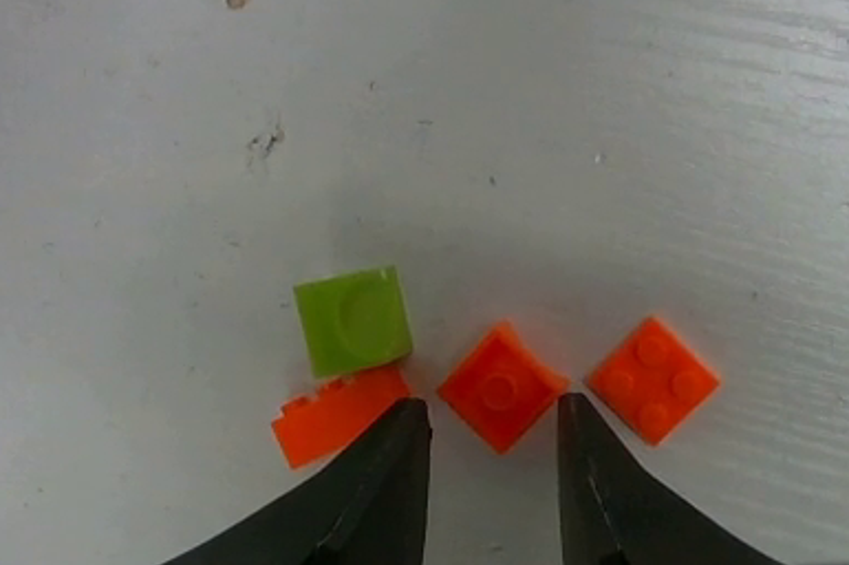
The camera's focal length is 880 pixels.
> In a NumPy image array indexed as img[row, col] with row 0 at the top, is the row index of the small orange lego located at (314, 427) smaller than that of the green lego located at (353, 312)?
no
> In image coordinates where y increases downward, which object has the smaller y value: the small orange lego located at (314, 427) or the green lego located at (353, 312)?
the green lego
